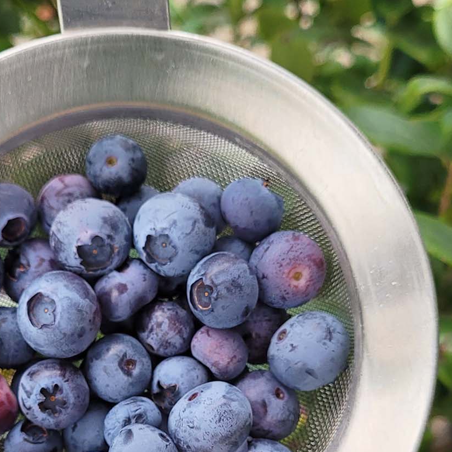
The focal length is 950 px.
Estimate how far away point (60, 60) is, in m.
0.171
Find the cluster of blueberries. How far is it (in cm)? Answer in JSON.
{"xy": [131, 352], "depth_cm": 17.7}
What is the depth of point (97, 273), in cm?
17.7
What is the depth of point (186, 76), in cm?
17.5
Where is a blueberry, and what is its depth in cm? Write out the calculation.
Pixel: (59, 315)
Edges: (47, 273), (70, 357)
Apparent size = sqrt((70 - 47)^2 + (357 - 273)^2) = 87 px
Real size: about 1.5 cm
Distance = focal length * real size / apparent size = 950 * 1.5 / 87 = 16.4 cm
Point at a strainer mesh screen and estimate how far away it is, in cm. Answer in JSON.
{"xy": [165, 172], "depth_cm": 20.0}
